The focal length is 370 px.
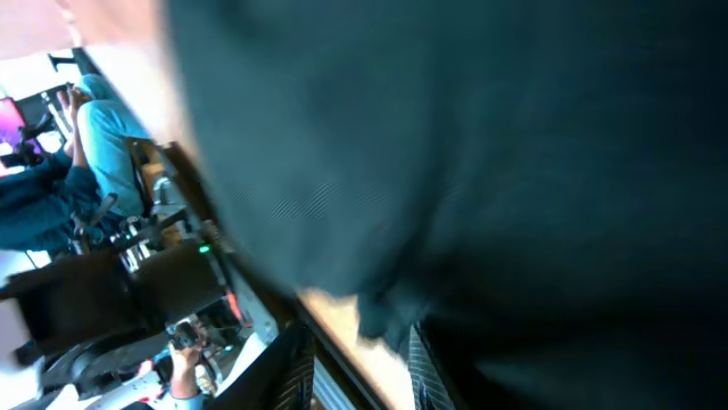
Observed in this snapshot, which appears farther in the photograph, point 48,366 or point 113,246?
point 113,246

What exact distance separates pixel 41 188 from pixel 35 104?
716mm

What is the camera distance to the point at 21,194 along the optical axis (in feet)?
5.42

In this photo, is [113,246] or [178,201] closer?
[113,246]

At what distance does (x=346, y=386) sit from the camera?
27.7 centimetres

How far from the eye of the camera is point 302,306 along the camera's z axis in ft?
0.96

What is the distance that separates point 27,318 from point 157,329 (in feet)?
0.27

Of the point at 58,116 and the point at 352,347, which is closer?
the point at 352,347

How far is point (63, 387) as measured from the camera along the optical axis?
26.8cm

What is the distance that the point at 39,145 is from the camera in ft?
6.48

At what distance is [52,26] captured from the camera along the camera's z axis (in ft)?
1.96

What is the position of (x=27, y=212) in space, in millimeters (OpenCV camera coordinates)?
(-1458, 38, 1599)

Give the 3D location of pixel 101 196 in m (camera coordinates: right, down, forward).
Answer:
(-1.253, -0.035, 1.769)

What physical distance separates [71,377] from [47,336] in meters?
0.05

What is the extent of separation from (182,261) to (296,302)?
0.10 meters

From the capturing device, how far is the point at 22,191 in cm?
165.5

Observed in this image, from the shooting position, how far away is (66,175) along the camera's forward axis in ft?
5.87

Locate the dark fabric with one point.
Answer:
(478, 171)
